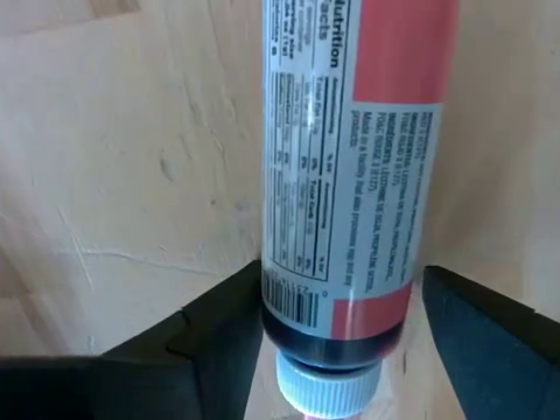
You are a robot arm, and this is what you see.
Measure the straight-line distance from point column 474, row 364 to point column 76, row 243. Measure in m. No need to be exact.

approximately 0.10 m

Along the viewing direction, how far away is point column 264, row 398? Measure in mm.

approximately 118 mm

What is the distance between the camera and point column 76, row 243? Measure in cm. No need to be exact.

approximately 10 cm

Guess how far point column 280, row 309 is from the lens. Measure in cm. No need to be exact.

approximately 8 cm

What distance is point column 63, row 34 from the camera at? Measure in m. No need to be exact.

approximately 0.08 m

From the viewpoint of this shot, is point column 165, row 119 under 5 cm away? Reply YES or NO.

NO

